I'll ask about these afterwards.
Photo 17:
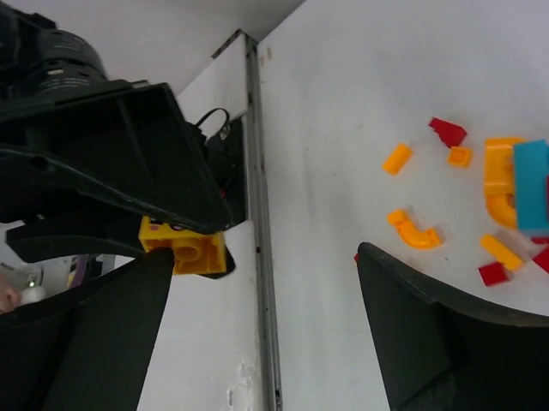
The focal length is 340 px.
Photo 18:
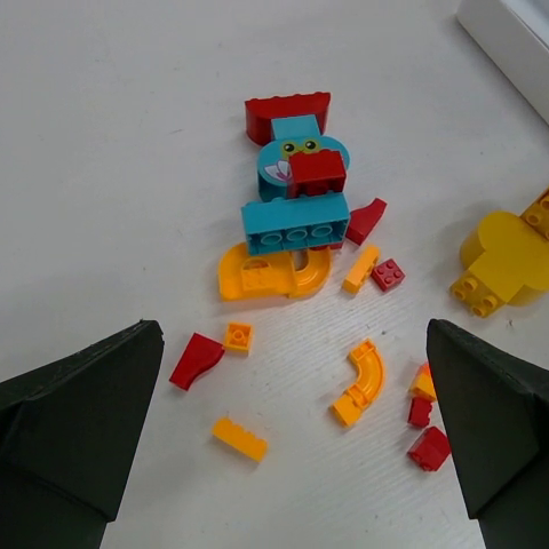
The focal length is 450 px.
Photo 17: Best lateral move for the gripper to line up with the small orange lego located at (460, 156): right.
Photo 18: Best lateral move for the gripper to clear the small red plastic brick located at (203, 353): right.
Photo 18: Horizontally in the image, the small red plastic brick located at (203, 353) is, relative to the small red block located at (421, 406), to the left.
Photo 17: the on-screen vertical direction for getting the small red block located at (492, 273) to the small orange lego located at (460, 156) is up
